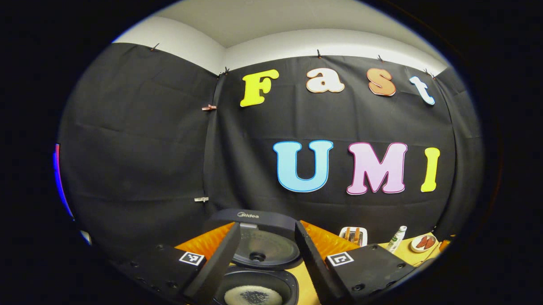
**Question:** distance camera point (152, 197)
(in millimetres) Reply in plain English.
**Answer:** The distance between the lens and point (152, 197) is 550 mm.

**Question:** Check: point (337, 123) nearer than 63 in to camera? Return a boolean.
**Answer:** True

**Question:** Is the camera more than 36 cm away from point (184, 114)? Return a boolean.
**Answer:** True

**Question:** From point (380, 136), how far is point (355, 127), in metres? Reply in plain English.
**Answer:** The 3D distance between point (380, 136) and point (355, 127) comes to 0.152 m.

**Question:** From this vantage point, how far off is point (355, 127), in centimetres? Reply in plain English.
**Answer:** The z-distance from the camera to point (355, 127) is 65.5 cm.

